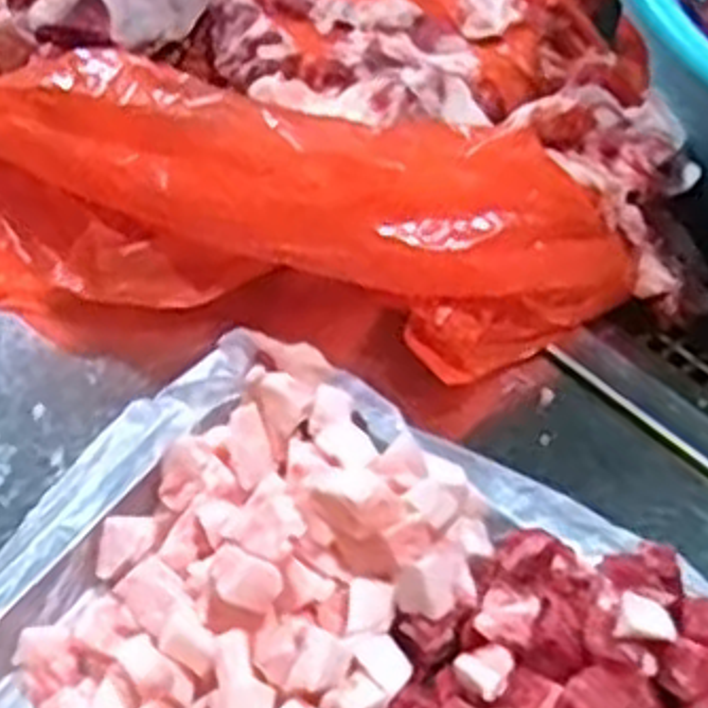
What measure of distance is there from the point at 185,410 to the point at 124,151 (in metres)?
0.10

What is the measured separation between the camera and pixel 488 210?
45.5 centimetres

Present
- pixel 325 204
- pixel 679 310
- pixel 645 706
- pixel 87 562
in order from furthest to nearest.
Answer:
1. pixel 679 310
2. pixel 325 204
3. pixel 87 562
4. pixel 645 706

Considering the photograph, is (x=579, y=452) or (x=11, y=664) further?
(x=579, y=452)

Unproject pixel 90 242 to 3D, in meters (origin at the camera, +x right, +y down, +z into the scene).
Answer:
(-0.100, -0.042, 0.474)

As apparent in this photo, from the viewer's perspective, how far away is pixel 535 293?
467mm

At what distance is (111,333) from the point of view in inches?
20.14

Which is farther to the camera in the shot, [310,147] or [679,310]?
[679,310]

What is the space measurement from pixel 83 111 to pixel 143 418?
0.12 meters

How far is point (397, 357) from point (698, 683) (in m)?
0.18

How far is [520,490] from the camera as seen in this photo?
16.87 inches

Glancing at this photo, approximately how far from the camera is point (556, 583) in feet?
1.24

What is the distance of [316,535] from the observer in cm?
39.0

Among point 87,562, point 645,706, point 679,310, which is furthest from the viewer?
point 679,310

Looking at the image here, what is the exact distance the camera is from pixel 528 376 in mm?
488

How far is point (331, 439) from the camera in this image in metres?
0.41

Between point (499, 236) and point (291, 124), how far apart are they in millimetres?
84

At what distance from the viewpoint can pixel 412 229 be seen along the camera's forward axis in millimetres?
447

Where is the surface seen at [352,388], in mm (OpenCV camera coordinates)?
(0, 13, 450)

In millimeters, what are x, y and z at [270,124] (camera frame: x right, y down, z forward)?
(-30, -81, 444)

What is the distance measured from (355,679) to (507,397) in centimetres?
15.4

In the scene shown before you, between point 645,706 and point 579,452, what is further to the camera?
point 579,452

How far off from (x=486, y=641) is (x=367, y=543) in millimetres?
45
